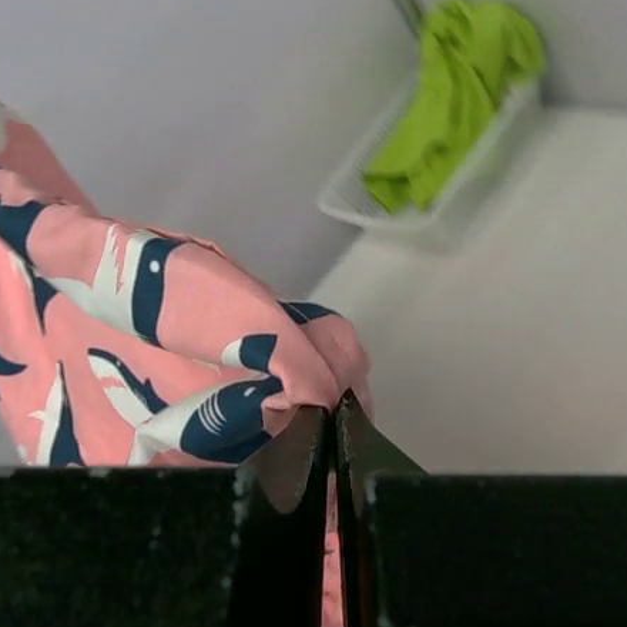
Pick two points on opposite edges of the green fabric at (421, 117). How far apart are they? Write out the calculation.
Actual span ~ 34.0 cm
Endpoints: (365, 185), (513, 8)
Span in the image = sqrt((513 - 365)**2 + (185 - 8)**2) = 231 px
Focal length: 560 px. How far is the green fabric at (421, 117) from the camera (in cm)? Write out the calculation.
Depth = focal length * actual span / span in the image = 560 * 34.0 / 231 = 82.4 cm
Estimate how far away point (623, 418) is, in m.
0.558
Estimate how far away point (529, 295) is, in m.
0.707
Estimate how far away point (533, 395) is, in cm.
62.9
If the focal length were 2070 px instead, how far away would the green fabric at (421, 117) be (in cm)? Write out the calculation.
Depth = focal length * actual span / span in the image = 2070 * 34.0 / 231 = 304.7 cm
